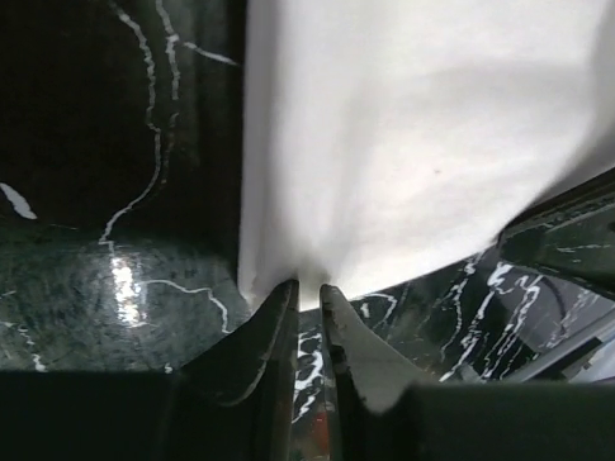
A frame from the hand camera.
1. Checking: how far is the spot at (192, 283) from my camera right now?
Depth: 13.9 centimeters.
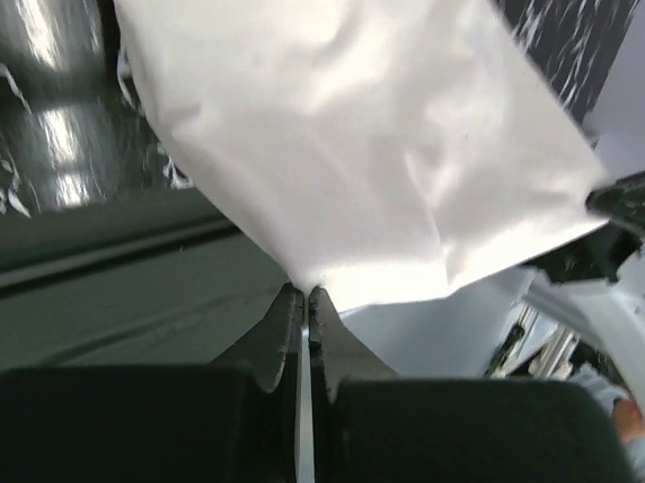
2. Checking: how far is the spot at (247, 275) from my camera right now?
Depth: 32.3 centimeters.
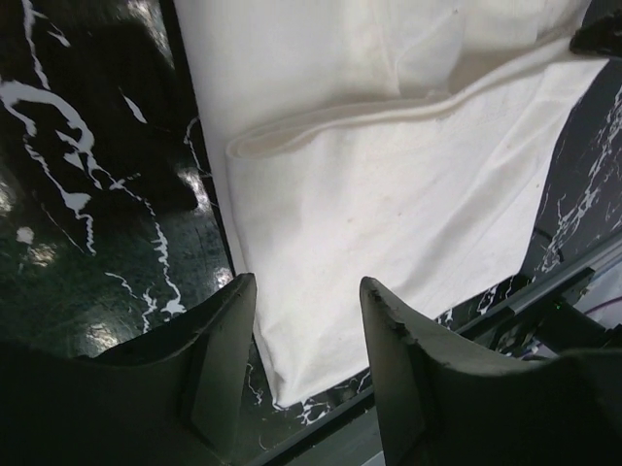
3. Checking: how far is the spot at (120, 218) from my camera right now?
Depth: 14.8 centimeters.
